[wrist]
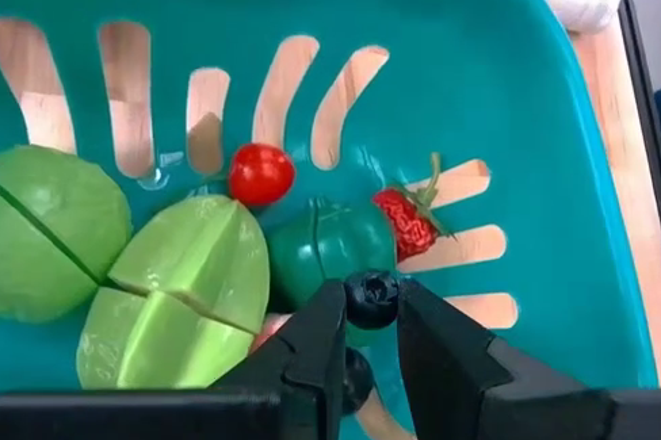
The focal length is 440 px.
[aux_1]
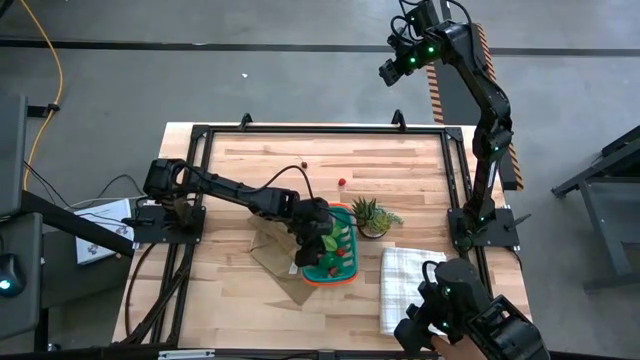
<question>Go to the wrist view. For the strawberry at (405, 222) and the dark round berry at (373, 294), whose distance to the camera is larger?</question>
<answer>strawberry</answer>
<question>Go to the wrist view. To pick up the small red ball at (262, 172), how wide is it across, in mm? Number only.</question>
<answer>25</answer>
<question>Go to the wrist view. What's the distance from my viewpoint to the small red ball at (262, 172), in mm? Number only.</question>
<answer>166</answer>
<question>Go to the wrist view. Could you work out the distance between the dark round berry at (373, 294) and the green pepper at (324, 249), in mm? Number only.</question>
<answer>48</answer>
